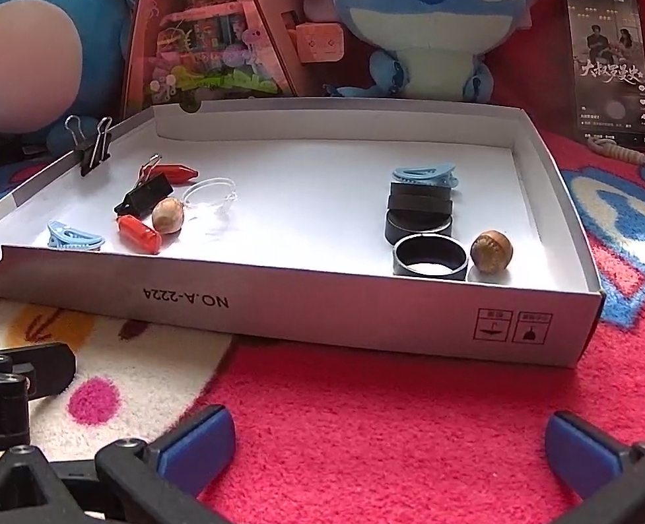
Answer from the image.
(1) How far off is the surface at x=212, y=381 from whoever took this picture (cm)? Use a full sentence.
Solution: The range from the camera to the surface at x=212, y=381 is 17.4 centimeters.
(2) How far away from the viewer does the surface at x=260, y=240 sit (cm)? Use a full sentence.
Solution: Along the camera's viewing axis, the surface at x=260, y=240 is 25.0 centimeters out.
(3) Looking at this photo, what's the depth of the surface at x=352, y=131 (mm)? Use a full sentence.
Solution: Seen from the camera, the surface at x=352, y=131 lies at a depth of 365 millimeters.
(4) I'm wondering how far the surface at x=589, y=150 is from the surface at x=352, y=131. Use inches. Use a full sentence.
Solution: The distance of the surface at x=352, y=131 from the surface at x=589, y=150 is about 7.8 inches.
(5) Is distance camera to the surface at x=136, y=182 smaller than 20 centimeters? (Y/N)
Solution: N
